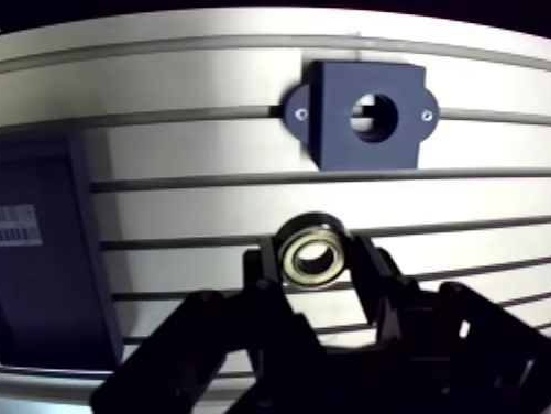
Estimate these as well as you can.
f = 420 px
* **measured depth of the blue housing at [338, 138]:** 28 centimeters.
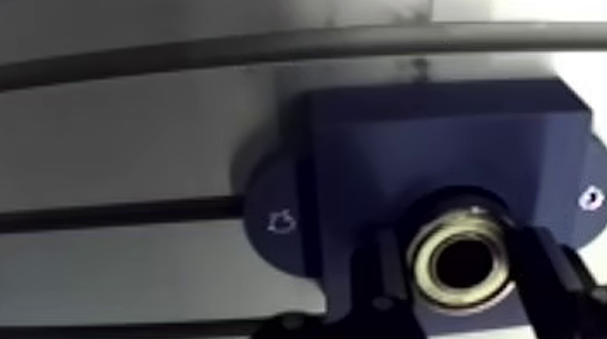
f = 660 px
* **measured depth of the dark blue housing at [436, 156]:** 17 centimeters.
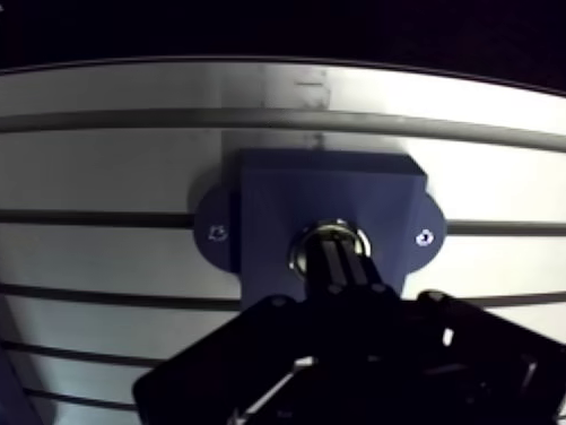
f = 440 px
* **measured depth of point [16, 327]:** 23 centimeters.
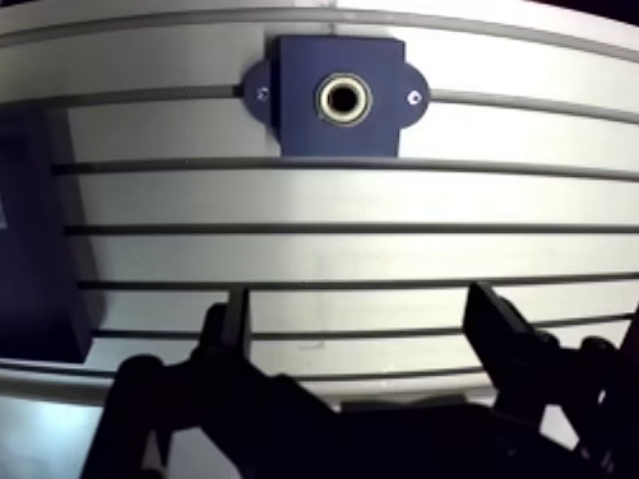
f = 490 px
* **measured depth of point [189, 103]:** 30 centimeters.
